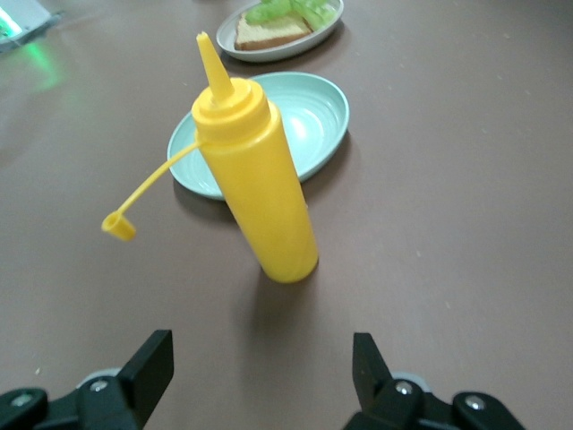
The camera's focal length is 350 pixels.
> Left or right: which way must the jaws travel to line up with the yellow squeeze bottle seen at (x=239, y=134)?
left
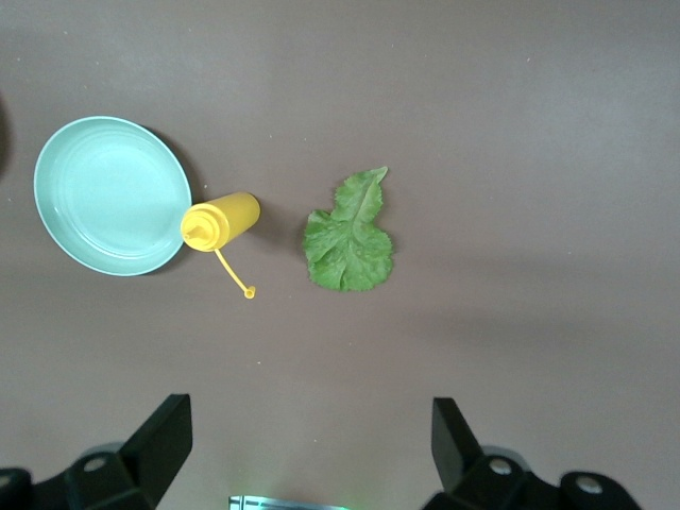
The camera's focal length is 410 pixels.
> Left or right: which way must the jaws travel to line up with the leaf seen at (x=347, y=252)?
right
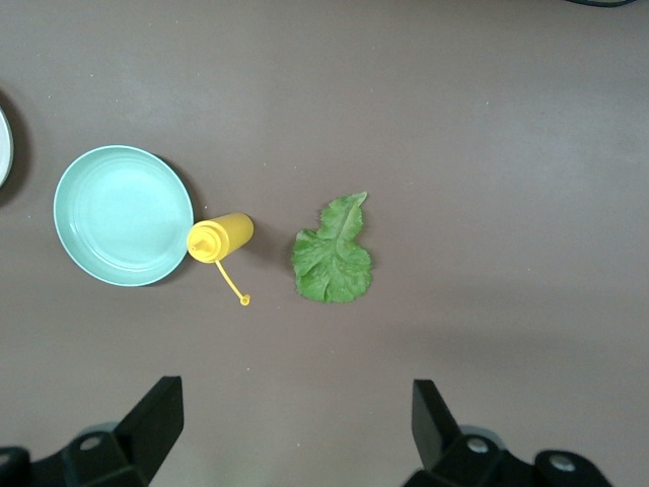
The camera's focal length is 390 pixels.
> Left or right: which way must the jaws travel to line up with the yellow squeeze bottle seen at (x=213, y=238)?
left
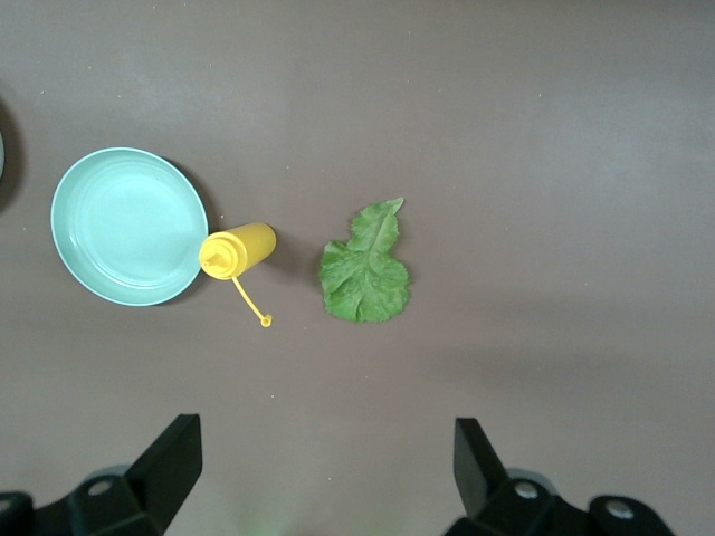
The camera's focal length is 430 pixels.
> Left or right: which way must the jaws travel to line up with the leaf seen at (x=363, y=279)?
right
